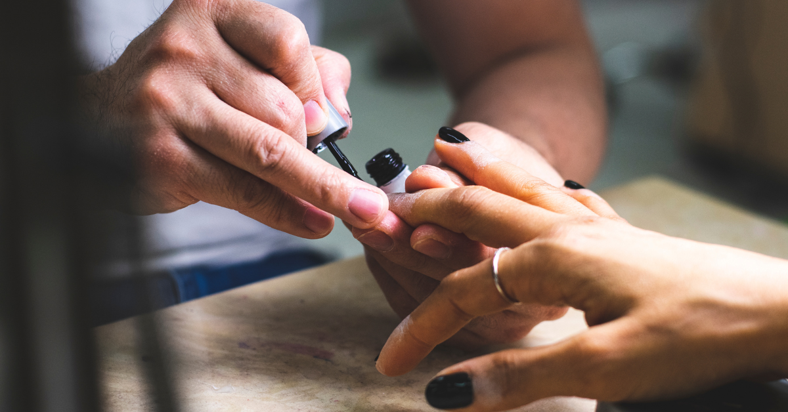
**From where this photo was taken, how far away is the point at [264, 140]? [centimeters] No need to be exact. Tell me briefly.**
The range from the camera to the point at [264, 140] is 23 cm.

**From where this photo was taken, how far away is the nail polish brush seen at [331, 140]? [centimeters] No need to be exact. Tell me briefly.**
The range from the camera to the nail polish brush seen at [331, 140] is 27 cm.

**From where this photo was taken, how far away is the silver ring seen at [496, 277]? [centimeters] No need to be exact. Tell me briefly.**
The range from the camera to the silver ring seen at [496, 277] is 22 cm.

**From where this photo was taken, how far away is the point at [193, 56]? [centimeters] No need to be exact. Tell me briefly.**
The range from the camera to the point at [193, 56] is 24 cm.

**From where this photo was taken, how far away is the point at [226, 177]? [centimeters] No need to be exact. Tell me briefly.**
The range from the camera to the point at [226, 177] is 25 cm.

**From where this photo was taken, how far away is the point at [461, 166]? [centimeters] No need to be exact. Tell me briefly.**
The range from the camera to the point at [461, 166] is 29 cm.

